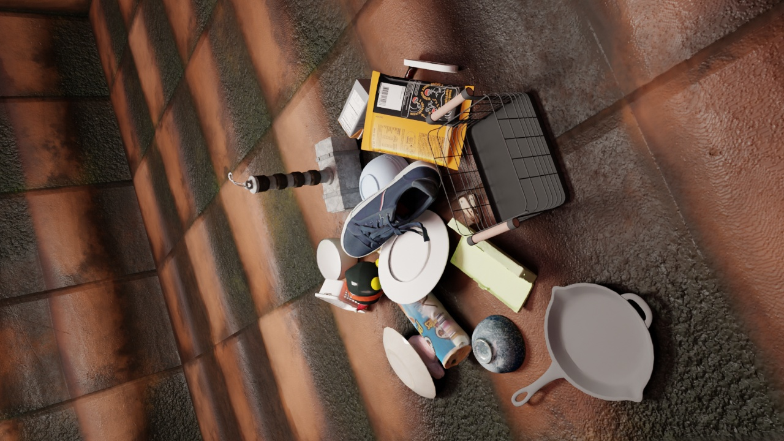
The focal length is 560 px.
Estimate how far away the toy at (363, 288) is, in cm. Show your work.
Endpoints: (362, 261), (362, 309)
Actual size ≈ 11.7 cm
Size in the image = 309 - 261 = 48 px
Depth = focal length × actual size / size in the image = 560 × 11.7 / 48 = 136.5 cm
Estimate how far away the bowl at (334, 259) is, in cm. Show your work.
Endpoints: (317, 245), (344, 275)
Actual size ≈ 10.3 cm
Size in the image = √((344 - 317)² + (275 - 245)²) = 40 px
Depth = focal length × actual size / size in the image = 560 × 10.3 / 40 = 144.2 cm
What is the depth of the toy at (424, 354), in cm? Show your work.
Endpoints: (413, 335), (442, 377)
Actual size ≈ 11.4 cm
Size in the image = √((442 - 413)² + (377 - 335)²) = 51 px
Depth = focal length × actual size / size in the image = 560 × 11.4 / 51 = 125.2 cm
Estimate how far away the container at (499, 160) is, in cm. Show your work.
Endpoints: (505, 93), (505, 232)
Actual size ≈ 24.0 cm
Size in the image = 232 - 93 = 139 px
Depth = focal length × actual size / size in the image = 560 × 24.0 / 139 = 96.7 cm
